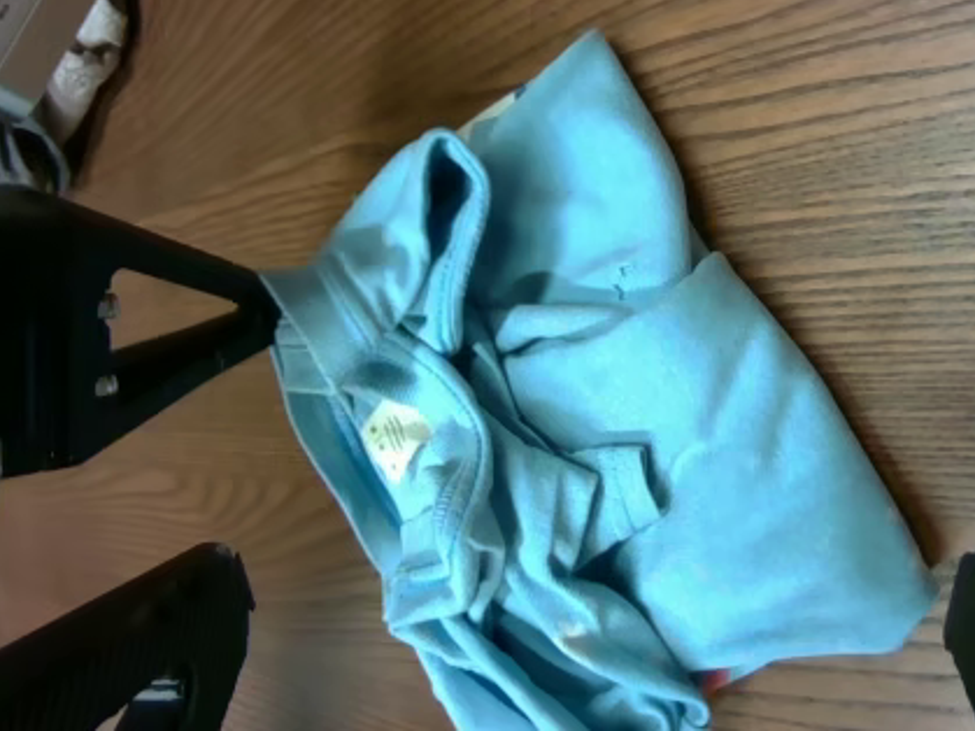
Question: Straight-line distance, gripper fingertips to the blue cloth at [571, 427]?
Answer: 14.2 centimeters

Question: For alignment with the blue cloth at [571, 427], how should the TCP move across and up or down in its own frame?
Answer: left: 0.9 centimeters; down: 6.1 centimeters

